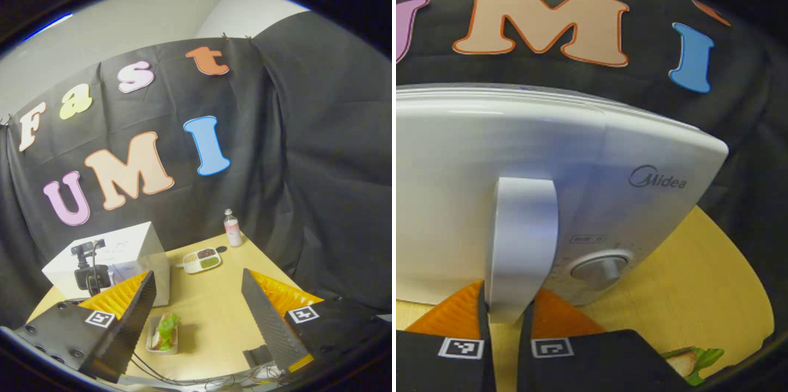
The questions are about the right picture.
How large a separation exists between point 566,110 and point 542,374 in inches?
4.47

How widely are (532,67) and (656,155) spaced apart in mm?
418

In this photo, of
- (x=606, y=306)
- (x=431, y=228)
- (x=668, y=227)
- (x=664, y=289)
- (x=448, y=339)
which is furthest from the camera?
(x=664, y=289)

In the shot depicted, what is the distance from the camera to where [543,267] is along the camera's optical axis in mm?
86

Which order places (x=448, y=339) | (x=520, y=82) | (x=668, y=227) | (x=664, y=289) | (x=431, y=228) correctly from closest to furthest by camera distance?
(x=448, y=339)
(x=431, y=228)
(x=668, y=227)
(x=664, y=289)
(x=520, y=82)

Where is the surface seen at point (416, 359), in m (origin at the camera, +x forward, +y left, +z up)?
(0.049, 0.057, -0.071)

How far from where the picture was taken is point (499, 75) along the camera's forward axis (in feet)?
1.271

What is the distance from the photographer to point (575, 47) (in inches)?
15.68

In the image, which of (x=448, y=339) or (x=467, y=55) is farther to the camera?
(x=467, y=55)

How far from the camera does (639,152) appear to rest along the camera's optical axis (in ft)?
0.350

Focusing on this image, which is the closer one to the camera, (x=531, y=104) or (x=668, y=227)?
(x=531, y=104)

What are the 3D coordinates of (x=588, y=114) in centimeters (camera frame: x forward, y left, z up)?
(9.0, 0.0, 3.6)

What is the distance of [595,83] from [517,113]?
0.459 metres

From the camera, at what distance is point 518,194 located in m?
0.088

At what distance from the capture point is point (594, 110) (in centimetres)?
9.2

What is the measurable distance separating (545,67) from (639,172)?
418 millimetres

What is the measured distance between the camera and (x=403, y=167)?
0.242 feet

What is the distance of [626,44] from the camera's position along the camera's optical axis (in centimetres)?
42.0

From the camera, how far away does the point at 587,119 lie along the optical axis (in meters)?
0.089

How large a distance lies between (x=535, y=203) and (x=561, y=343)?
0.069m

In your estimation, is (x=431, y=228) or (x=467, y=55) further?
(x=467, y=55)

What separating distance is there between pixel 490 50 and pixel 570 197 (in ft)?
1.422

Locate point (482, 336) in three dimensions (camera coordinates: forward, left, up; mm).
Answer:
(81, 43, -74)
